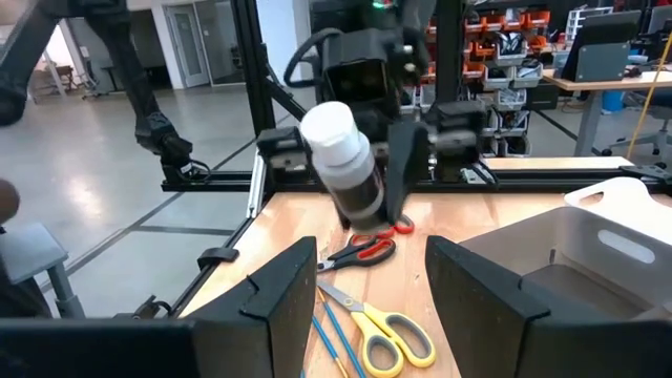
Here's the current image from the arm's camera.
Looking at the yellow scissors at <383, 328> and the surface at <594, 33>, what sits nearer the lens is the yellow scissors at <383, 328>.
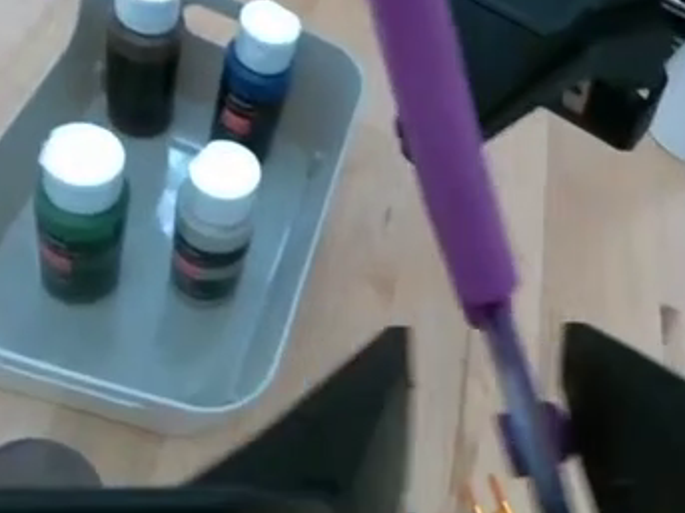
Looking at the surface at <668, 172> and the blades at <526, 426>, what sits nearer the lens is the blades at <526, 426>.
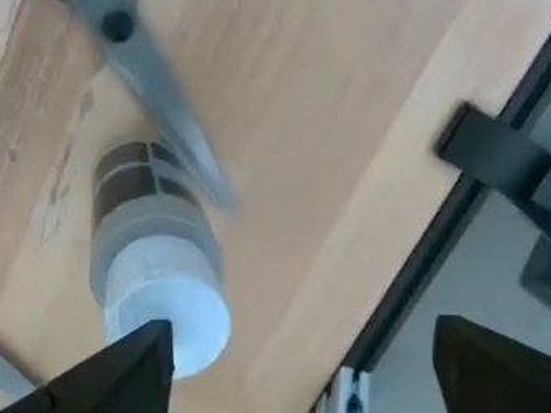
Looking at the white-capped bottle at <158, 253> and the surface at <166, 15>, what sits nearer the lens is the white-capped bottle at <158, 253>.
